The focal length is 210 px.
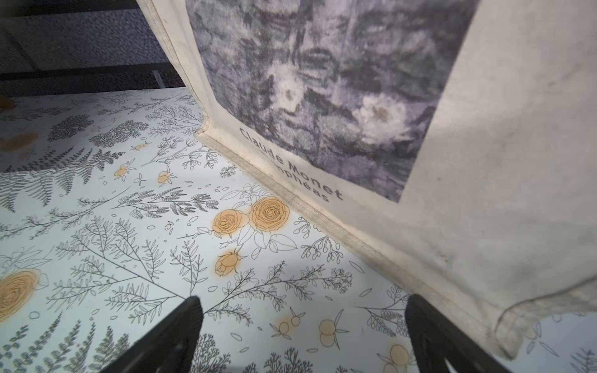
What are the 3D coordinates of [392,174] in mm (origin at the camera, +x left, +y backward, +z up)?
(-44, -101, 6)

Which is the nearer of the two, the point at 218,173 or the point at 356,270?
the point at 356,270

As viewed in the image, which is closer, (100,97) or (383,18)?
(383,18)

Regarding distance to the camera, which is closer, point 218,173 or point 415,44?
point 415,44

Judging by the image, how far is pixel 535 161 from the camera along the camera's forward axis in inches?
2.71

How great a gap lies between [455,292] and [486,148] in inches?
4.58

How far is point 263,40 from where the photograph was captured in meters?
0.11

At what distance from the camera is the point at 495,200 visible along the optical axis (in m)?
0.08

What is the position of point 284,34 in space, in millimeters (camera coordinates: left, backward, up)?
(9, -104, 72)

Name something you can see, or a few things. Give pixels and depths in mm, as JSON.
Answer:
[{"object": "tote bag", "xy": [468, 112], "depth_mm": 70}]

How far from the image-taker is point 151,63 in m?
0.38

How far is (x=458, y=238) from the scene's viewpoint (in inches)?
4.18

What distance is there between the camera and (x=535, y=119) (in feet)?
0.20

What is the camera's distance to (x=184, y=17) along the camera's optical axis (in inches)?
5.78

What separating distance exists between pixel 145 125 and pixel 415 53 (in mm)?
358

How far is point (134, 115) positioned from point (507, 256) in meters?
0.44

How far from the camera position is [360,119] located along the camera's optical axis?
0.10 m

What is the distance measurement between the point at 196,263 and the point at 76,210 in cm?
15.4
